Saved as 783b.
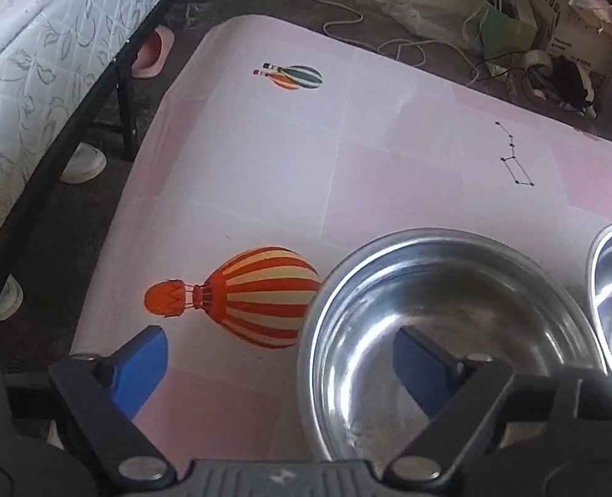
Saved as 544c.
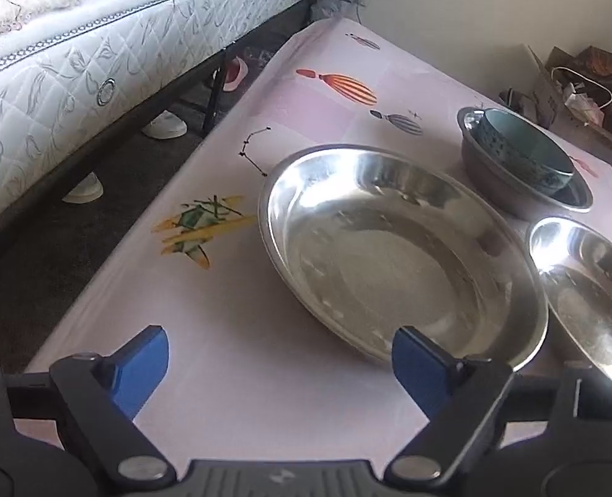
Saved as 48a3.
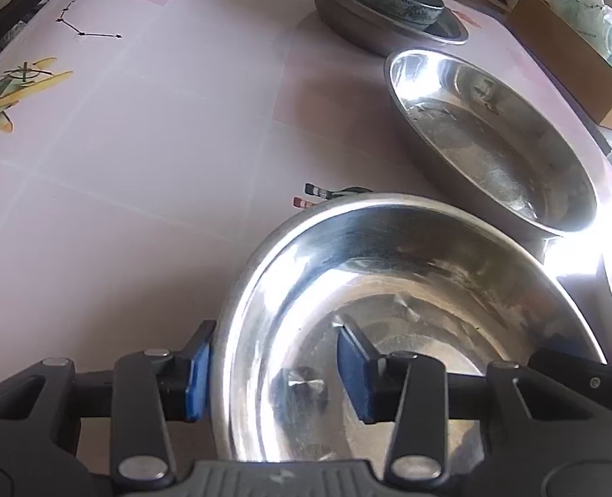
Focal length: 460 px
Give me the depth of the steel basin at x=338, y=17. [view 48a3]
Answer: 35.7 cm or so.
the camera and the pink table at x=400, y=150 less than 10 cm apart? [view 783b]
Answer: no
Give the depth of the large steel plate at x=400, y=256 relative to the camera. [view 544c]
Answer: Looks like 30.8 cm.
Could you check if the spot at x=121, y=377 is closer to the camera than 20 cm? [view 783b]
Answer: yes
